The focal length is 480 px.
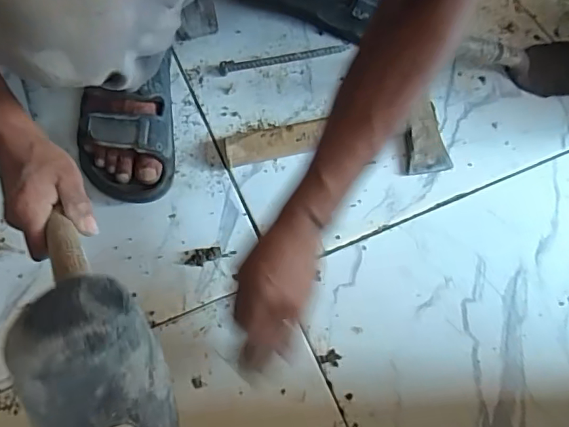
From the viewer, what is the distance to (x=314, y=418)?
0.49 metres

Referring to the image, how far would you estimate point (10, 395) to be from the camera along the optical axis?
0.46 metres

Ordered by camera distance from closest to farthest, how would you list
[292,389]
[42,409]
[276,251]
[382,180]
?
1. [42,409]
2. [276,251]
3. [292,389]
4. [382,180]

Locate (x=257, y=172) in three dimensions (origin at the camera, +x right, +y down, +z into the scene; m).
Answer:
(-0.034, -0.051, 0.581)

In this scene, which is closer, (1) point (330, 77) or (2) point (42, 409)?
(2) point (42, 409)

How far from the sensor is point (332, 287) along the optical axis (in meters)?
0.54

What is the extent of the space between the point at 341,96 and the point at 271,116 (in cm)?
19.9

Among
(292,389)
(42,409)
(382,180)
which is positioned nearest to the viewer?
(42,409)

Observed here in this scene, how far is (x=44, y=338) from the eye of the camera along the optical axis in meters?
0.21

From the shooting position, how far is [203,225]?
1.799ft

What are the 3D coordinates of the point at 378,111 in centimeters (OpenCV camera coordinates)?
(7.4, -8.2, 38.7)

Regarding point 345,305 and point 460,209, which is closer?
point 345,305

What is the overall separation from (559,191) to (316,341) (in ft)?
1.16

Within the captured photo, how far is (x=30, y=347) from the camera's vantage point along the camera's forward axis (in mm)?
213

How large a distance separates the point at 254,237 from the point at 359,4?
340mm

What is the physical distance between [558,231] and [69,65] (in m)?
0.57

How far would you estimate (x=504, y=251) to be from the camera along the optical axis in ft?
1.91

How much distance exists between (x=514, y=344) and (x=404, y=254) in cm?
13.9

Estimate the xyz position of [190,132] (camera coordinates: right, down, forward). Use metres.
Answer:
(-0.119, -0.102, 0.592)

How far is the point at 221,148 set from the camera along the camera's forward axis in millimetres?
589

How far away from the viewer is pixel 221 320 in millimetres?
511

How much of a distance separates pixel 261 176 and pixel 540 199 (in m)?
0.33

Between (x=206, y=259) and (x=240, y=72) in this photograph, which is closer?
(x=206, y=259)
